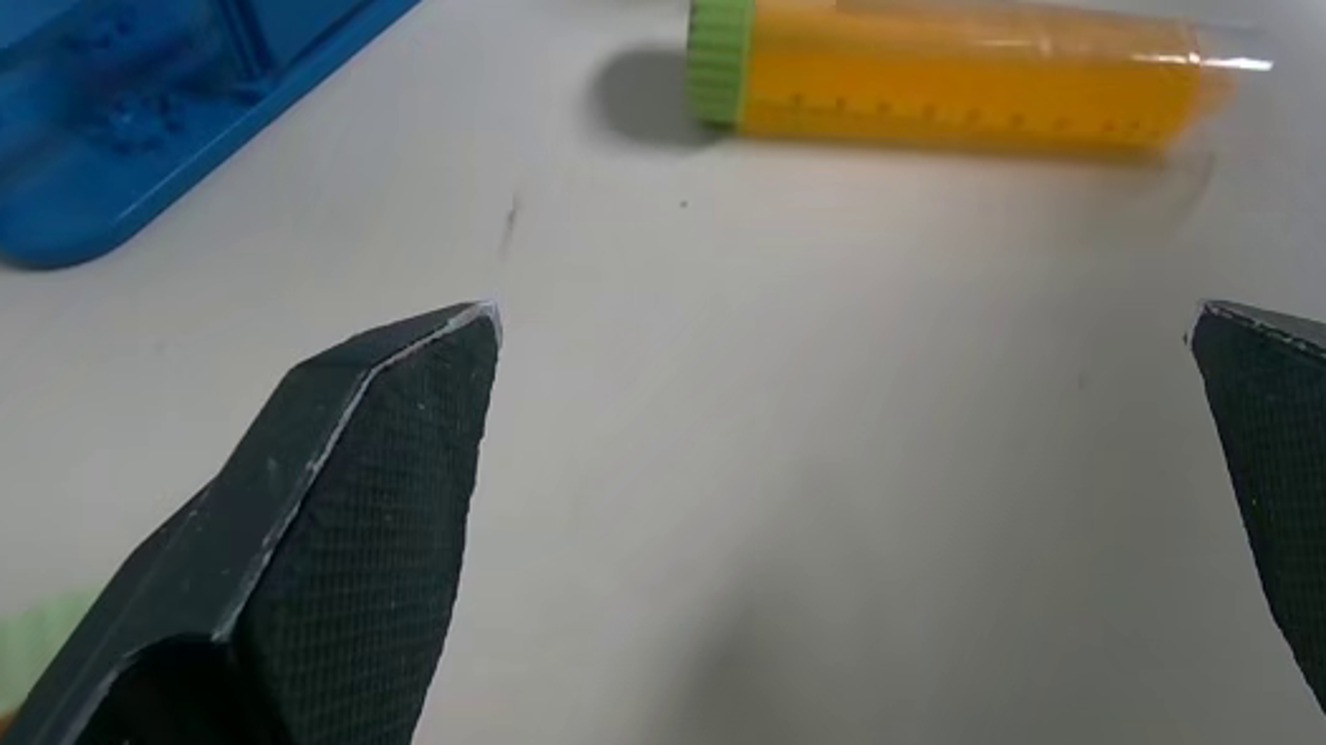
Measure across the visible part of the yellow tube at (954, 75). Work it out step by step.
Actual size ≈ 10.5 cm
Opposite edges: (691, 36), (1205, 113)
Size in pixels = √((1205 - 691)² + (113 - 36)²) = 520 px
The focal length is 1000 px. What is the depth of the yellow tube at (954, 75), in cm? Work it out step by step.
Distance from the camera = focal length · actual size / size in pixels = 1000 · 10.5 / 520 = 20.2 cm
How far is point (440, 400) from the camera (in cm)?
8.6
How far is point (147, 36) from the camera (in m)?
0.19
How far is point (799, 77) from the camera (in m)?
0.20
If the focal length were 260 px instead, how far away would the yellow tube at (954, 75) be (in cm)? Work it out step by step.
Distance from the camera = focal length · actual size / size in pixels = 260 · 10.5 / 520 = 5.2 cm
